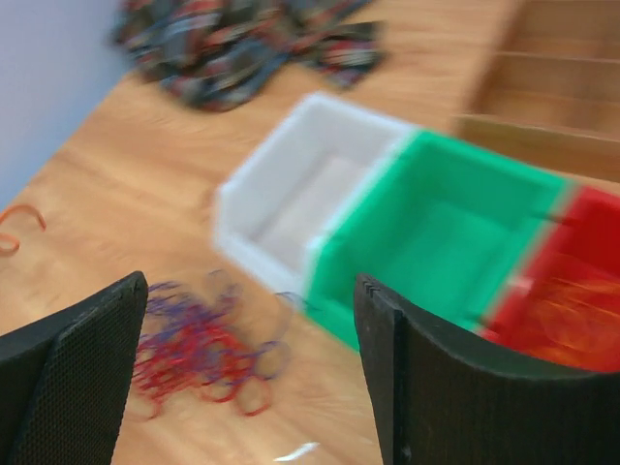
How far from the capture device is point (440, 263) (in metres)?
0.38

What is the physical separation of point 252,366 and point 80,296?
0.24 meters

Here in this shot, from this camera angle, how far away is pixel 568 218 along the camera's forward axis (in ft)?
0.96

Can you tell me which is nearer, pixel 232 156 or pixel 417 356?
pixel 417 356

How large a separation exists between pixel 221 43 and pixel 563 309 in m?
0.52

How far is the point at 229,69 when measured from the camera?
551 millimetres

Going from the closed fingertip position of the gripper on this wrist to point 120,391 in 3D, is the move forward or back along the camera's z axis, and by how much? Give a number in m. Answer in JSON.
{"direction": "back", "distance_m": 0.031}

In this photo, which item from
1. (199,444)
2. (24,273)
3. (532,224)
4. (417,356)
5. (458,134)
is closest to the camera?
(417,356)

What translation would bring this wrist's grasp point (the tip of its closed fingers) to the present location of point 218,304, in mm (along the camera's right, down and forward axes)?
(-71, 54, 264)

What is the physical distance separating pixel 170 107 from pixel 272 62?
0.17 meters

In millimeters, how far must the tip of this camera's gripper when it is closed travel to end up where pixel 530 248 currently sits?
216

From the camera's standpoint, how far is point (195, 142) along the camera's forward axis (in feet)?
1.79

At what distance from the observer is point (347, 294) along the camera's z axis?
15.06 inches

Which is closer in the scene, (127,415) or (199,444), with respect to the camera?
(199,444)

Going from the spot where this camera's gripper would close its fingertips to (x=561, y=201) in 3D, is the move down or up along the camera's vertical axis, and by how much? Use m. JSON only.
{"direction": "up", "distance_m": 0.039}

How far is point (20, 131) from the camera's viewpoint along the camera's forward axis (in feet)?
1.98

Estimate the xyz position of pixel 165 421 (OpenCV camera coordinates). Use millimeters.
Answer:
(-130, 171, 363)

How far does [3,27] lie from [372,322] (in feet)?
2.27

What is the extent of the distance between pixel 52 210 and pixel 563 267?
598 millimetres

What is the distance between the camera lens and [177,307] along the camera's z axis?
42.0cm

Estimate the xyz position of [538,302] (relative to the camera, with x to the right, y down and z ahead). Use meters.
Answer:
(0.173, 0.054, 0.335)

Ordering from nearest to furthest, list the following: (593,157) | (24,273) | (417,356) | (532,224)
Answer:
(417,356)
(532,224)
(593,157)
(24,273)

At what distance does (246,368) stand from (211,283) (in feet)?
0.33

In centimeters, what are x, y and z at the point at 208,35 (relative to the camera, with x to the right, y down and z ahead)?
(-14.6, -28.4, 58.4)

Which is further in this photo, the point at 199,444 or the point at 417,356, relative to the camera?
the point at 199,444

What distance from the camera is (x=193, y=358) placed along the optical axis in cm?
38.4

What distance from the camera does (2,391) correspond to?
2.46 inches
